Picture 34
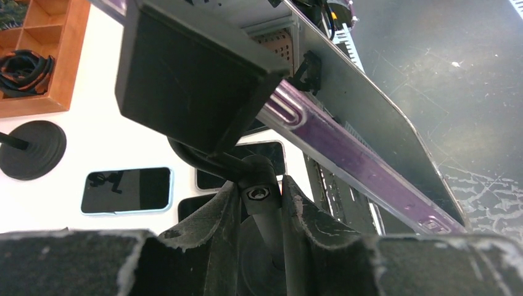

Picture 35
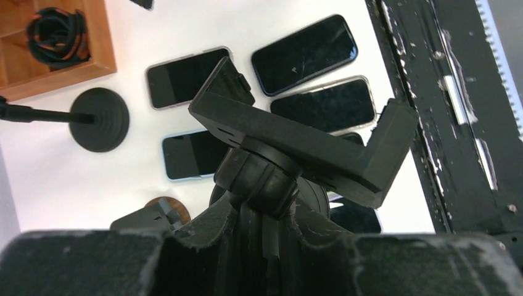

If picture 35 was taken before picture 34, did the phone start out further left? no
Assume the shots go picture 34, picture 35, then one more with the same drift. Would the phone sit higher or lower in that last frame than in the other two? higher
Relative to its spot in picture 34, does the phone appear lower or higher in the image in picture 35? higher
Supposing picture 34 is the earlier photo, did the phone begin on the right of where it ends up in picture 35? no
